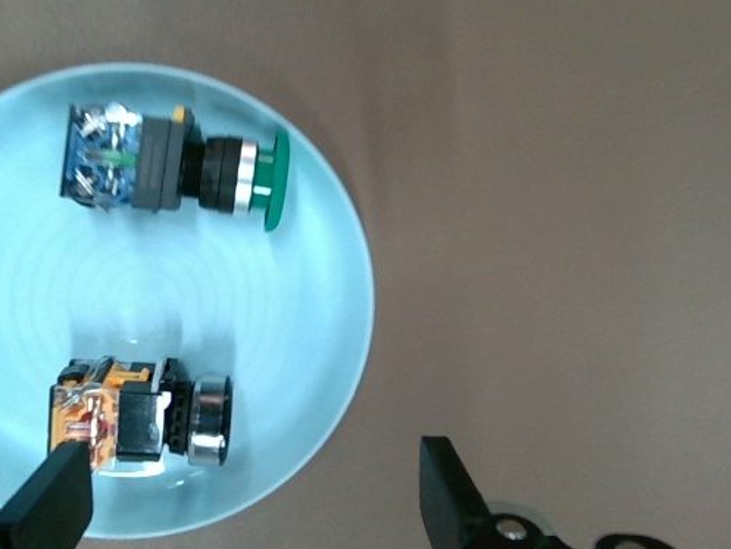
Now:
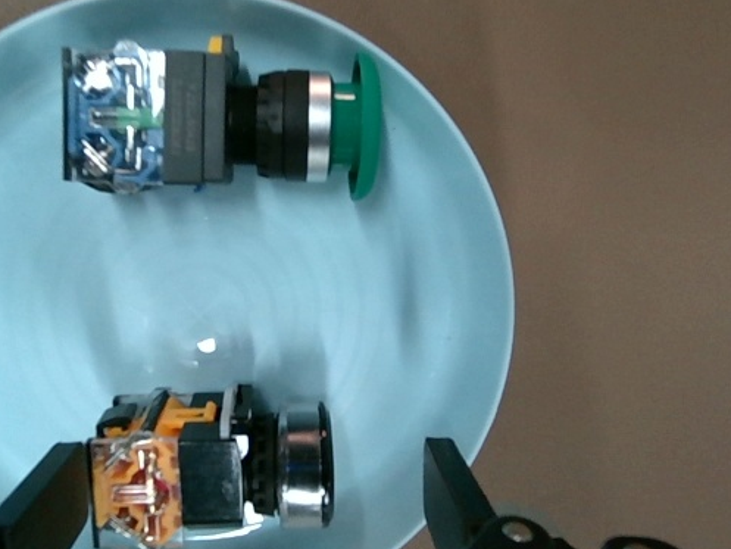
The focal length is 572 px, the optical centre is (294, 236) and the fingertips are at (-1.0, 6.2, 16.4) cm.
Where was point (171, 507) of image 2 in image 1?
[108, 440]
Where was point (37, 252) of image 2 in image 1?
[25, 243]
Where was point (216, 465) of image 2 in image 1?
[146, 412]
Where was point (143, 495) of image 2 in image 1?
[88, 430]
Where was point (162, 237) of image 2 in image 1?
[122, 243]
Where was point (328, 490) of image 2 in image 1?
[225, 437]
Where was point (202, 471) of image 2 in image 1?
[134, 415]
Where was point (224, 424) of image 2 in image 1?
[155, 383]
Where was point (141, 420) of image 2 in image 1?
[92, 377]
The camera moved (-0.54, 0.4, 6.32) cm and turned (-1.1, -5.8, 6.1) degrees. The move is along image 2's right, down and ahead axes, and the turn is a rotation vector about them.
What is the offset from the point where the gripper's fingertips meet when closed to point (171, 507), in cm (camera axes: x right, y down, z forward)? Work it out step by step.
Match in image 1: (108, 440)
Lens distortion: small
Without the rotation = (108, 440) rotated by (1.1, 5.8, -6.1) degrees = (192, 438)
Disparity in y = 438 − 507 = -69 px
Pixels from centre = 438 − 236 = 202 px
Depth = (focal length × move down − pixels from centre × move ahead) ÷ disparity = (572 × 0.4 − 202 × 6.32) ÷ (-69) = (228.8 − 1276.64) ÷ (-69) = -1047.84 ÷ (-69) = 15.2 cm
Right of the camera = (x − centre x) × depth ÷ focal length = (171 − 294) × 15.2 ÷ 572 = -3.3 cm
Down from the camera = (y − centre y) × depth ÷ focal length = (507 − 236) × 15.2 ÷ 572 = 7.2 cm
From the fingertips = (right, down, depth) − fingertips = (-3.3, 7.2, 15.2) − (-1.0, 6.2, 16.4) = (-2.3, 1.0, -1.2) cm
Is that point where the fingertips would close? maybe
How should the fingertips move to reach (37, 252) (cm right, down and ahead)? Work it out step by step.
Match in image 1: (25, 243)
Lens distortion: small
Without the rotation = (25, 243) rotated by (1.1, 5.8, -6.1) degrees = (94, 256)
Disparity in x = 94 − 37 = 57 px
Pixels from centre = 94 − 294 = -200 px
Depth = (focal length × move right − pixels from centre × move ahead) ÷ disparity = (572 × (-0.54) − (-200) × 6.32) ÷ 57 = (-308.88 − (-1264)) ÷ 57 = 955.12 ÷ 57 = 16.8 cm
Right of the camera = (x − centre x) × depth ÷ focal length = (37 − 294) × 16.8 ÷ 572 = -7.5 cm
Down from the camera = (y − centre y) × depth ÷ focal length = (252 − 236) × 16.8 ÷ 572 = 0.5 cm
From the fingertips = (right, down, depth) − fingertips = (-7.5, 0.5, 16.8) − (-1.0, 6.2, 16.4) = (-6.5, -5.7, 0.4) cm
Is that point where the fingertips would close? no
